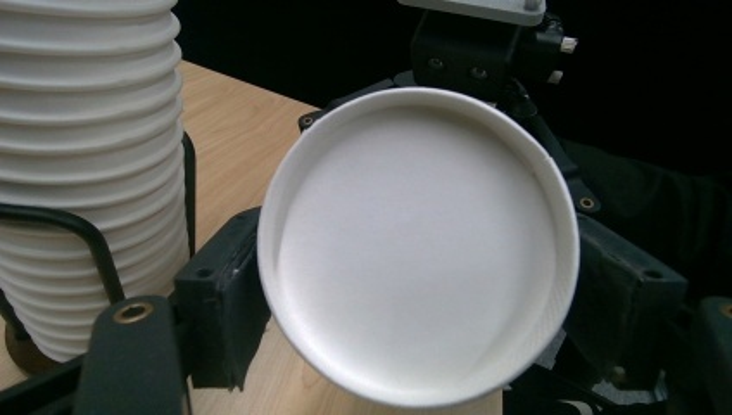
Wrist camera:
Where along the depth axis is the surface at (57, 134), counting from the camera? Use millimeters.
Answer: About 131 mm from the camera.
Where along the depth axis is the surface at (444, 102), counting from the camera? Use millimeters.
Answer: 77 mm or so.
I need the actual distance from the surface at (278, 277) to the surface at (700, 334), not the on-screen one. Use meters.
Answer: Just about 0.075 m.
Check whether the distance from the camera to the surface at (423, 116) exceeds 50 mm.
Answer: Yes.
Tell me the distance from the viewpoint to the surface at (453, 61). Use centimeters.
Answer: 14.6 cm, roughly.
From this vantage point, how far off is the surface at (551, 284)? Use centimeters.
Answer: Somewhere near 7.4 cm.
